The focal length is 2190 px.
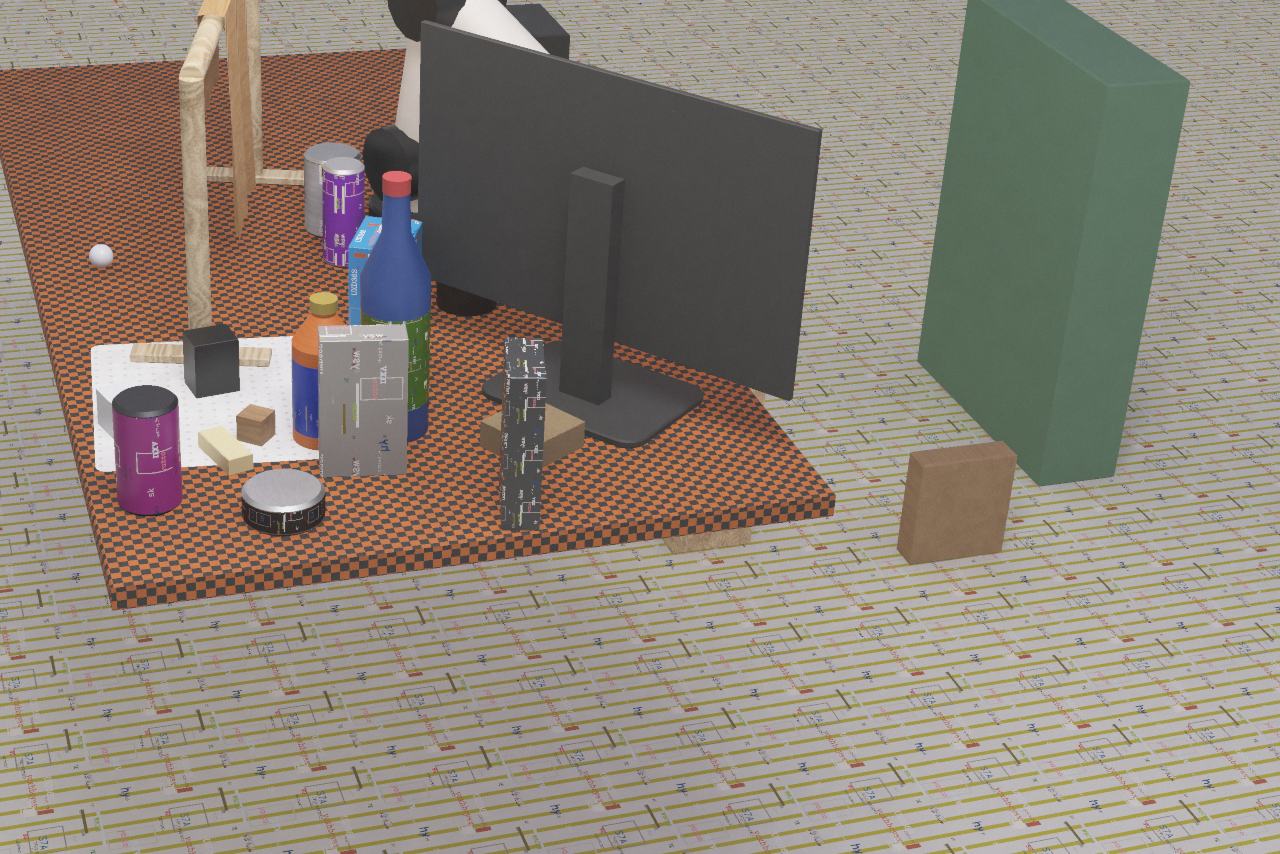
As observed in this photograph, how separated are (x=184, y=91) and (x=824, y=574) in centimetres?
173.7

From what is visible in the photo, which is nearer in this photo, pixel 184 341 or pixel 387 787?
pixel 184 341

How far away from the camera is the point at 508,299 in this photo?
254.5cm

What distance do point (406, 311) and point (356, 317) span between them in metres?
0.205

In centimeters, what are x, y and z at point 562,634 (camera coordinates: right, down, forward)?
(-12.7, 33.9, 357.5)

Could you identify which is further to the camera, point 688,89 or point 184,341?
point 688,89

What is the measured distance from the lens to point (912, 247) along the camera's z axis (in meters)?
5.046

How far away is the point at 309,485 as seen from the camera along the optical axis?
7.389 feet

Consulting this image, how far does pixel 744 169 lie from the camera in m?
2.301

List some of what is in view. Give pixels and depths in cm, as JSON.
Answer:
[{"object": "ball", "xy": [101, 256], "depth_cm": 273.6}, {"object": "can", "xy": [283, 502], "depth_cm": 222.0}]

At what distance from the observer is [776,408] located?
4.311m

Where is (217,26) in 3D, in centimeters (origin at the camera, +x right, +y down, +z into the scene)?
(-48.6, -46.0, 251.6)

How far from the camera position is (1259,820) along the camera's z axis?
3.263 meters

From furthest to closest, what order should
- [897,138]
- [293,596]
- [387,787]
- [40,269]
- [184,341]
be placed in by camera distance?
[897,138] → [293,596] → [387,787] → [40,269] → [184,341]

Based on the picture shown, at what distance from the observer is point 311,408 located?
7.748ft

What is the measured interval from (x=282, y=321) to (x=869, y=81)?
11.906 ft

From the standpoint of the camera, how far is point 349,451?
2326mm

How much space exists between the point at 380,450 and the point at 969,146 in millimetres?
2162
